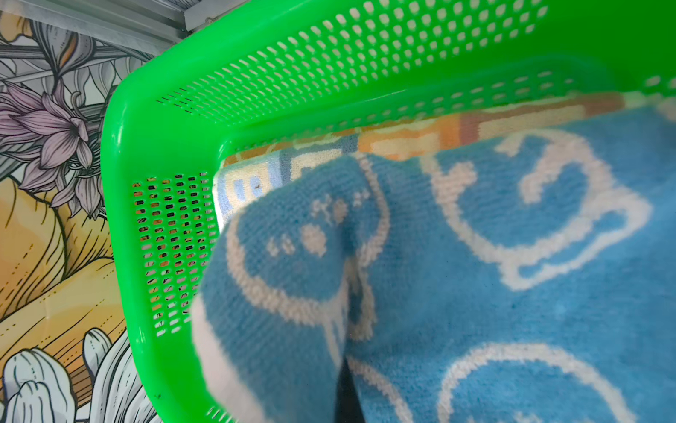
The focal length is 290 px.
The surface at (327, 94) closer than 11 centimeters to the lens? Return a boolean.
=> False
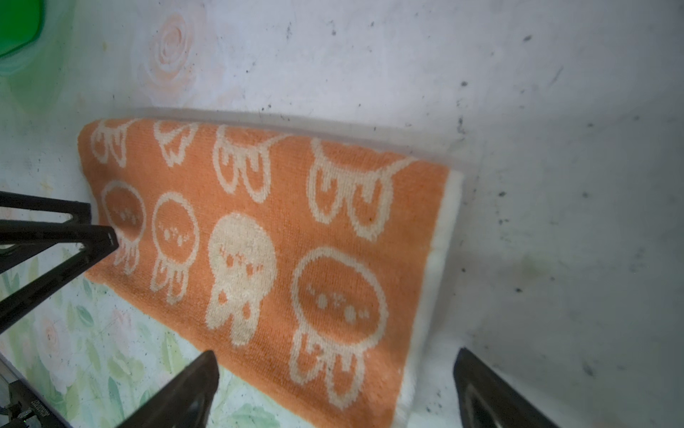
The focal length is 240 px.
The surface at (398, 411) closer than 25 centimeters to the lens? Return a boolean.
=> True
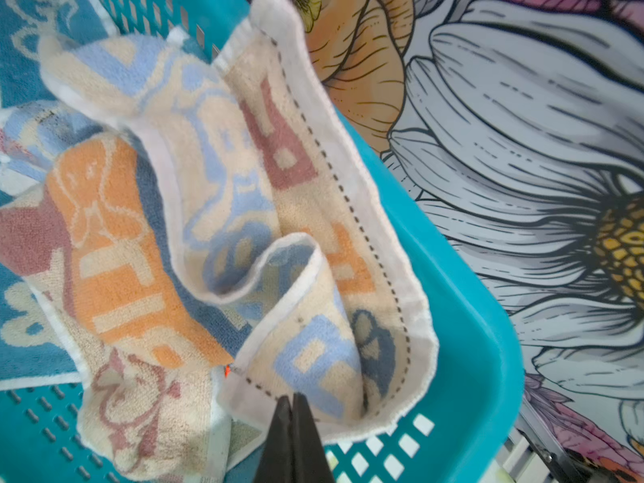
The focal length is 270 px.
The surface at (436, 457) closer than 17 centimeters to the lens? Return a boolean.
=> True
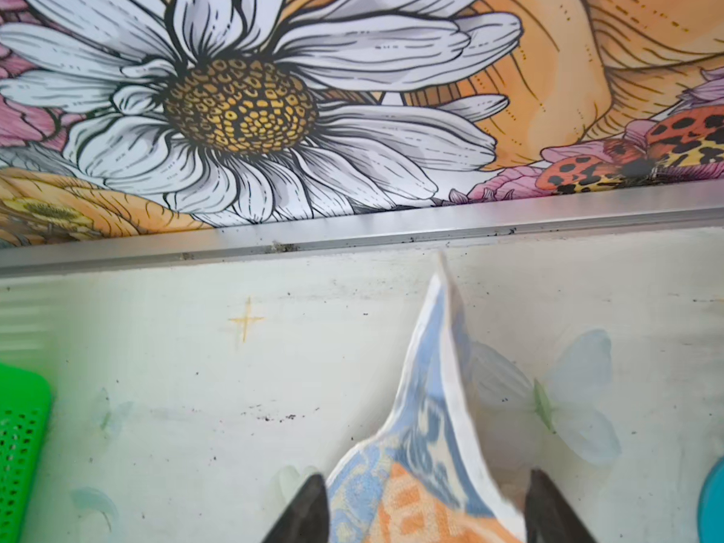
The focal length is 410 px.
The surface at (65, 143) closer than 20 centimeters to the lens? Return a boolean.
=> False
